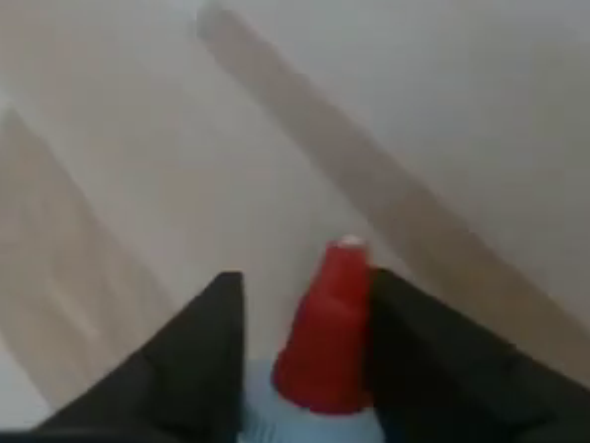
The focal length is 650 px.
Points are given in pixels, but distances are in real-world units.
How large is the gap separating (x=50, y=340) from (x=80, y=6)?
3.02 inches

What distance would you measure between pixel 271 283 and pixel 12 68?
0.08 m

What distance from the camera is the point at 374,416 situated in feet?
0.32

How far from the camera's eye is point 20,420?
157 mm

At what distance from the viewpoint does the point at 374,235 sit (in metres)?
0.12

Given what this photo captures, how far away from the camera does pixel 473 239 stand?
11.0 cm

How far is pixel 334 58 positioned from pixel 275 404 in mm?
59

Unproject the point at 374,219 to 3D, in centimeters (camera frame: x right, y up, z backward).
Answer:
(1.4, 0.1, -11.6)

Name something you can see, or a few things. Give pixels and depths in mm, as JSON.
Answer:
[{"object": "red nozzle", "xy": [330, 324], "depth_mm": 96}]

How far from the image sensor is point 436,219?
11.2 cm

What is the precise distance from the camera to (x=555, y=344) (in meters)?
0.11

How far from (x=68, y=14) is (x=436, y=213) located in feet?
0.29

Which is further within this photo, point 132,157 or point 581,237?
point 132,157

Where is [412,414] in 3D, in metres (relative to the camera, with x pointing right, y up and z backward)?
(0.014, -0.024, -0.083)

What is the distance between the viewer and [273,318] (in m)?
0.13

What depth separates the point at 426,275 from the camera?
11.4 centimetres

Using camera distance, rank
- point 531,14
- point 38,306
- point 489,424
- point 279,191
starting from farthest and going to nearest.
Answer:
point 38,306 → point 279,191 → point 531,14 → point 489,424

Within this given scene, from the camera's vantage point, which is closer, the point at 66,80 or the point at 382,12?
the point at 382,12
